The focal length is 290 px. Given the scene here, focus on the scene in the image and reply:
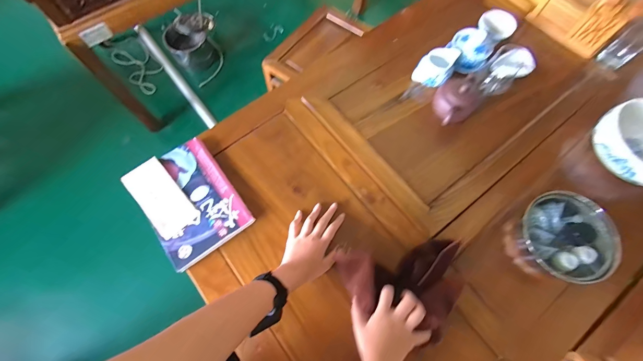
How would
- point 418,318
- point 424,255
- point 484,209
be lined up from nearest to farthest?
point 418,318 < point 424,255 < point 484,209

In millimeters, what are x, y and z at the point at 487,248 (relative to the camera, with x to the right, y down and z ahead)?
(338, 138, 599)

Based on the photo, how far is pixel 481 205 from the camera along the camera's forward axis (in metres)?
0.621

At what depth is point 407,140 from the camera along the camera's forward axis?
2.200 feet

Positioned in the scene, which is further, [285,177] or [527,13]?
[527,13]

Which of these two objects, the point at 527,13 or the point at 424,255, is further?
the point at 527,13

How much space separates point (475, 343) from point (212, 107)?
5.650 ft

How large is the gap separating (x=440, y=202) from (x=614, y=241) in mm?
291

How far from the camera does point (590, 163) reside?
670 millimetres

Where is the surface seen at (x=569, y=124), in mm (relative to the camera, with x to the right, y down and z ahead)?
(586, -131, 695)

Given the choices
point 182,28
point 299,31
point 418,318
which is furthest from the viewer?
point 182,28

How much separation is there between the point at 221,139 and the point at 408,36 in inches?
21.68

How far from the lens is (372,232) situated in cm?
59.4

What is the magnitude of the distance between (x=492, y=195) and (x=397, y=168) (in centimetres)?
20.6

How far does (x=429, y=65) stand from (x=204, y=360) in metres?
0.696

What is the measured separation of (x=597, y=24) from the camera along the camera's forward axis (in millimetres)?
709

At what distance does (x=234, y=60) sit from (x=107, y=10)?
2.610 feet

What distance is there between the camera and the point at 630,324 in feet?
2.825

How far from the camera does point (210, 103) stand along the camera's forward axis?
176.1 centimetres

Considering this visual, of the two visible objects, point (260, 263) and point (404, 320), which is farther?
point (260, 263)

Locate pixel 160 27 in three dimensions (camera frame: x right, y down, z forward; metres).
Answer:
(-0.876, -0.834, 1.600)

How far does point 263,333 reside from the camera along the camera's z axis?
1.712ft

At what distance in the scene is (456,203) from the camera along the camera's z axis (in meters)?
0.616
